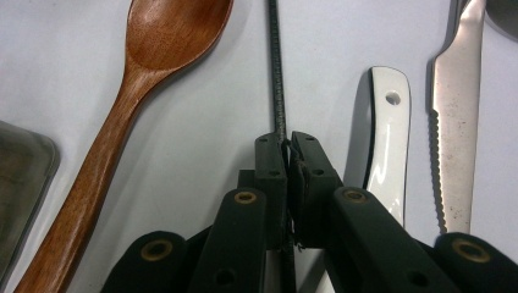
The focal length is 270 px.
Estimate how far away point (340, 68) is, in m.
0.120
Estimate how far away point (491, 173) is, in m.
0.113
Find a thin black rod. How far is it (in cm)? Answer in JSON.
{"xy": [276, 73], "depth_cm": 11.7}
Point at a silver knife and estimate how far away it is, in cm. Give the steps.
Location: (457, 122)
Opposite edges: (436, 114), (478, 116)
Size in pixels = √((478 − 436)² + (116 − 114)²) = 42 px
Physical size ≈ 1.8 cm
Depth = focal length × physical size / size in pixels = 270 × 1.8 / 42 = 11.6 cm
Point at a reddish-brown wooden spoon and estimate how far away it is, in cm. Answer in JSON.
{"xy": [131, 92], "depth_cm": 10.4}
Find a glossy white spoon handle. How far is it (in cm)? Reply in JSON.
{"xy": [386, 133], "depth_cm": 10.2}
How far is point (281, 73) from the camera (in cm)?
11.9
